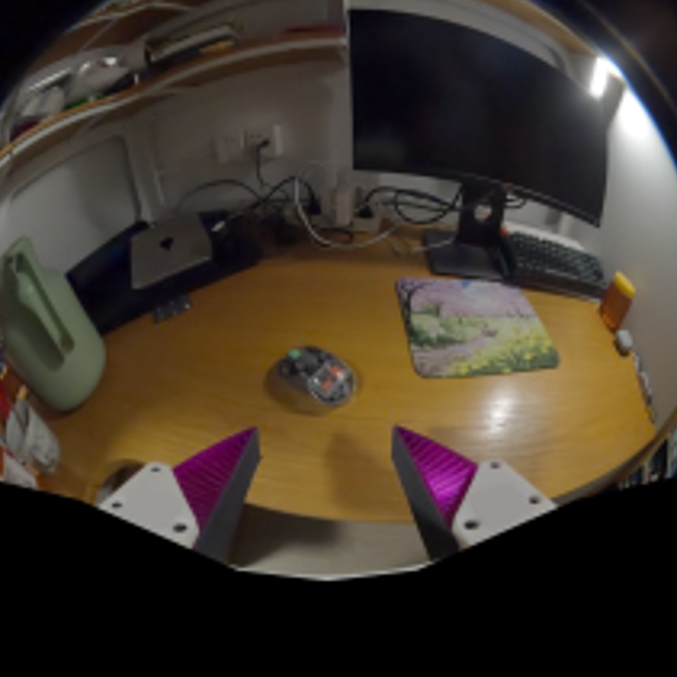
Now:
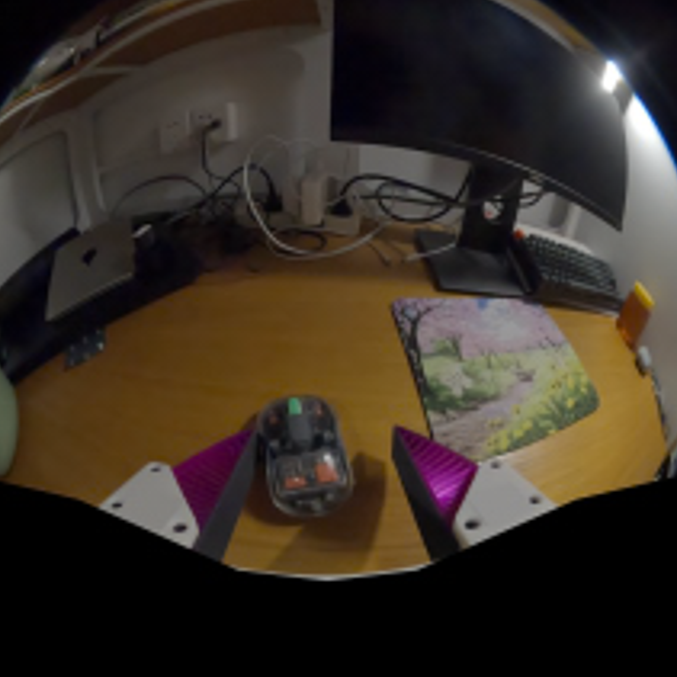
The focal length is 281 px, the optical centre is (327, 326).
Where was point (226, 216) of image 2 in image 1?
[276, 216]
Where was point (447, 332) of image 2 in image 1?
[433, 300]
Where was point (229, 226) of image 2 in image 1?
[279, 224]
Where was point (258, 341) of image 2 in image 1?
[305, 301]
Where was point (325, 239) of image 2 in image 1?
[353, 235]
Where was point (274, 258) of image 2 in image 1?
[315, 249]
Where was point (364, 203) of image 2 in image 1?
[384, 208]
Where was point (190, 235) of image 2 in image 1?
[248, 230]
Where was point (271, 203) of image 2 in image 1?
[311, 207]
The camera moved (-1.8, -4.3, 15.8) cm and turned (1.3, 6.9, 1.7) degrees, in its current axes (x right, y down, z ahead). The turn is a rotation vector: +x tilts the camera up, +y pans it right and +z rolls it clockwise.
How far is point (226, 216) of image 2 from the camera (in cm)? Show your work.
In image 1: (276, 216)
Lens distortion: too large to triangulate
Depth by eye ≈ 49.5 cm
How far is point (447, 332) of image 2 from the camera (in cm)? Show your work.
In image 1: (433, 300)
Lens distortion: too large to triangulate
Depth by eye ≈ 30.2 cm
